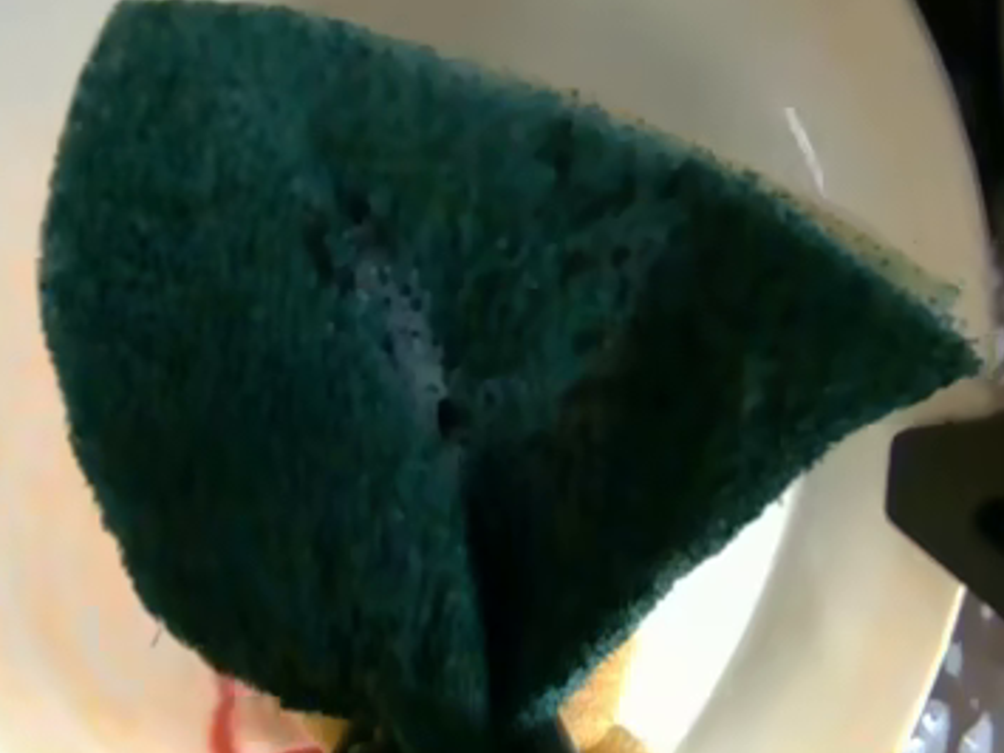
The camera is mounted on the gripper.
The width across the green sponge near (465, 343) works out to 6.7 cm.
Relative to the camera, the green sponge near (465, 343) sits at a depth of 8.3 cm.
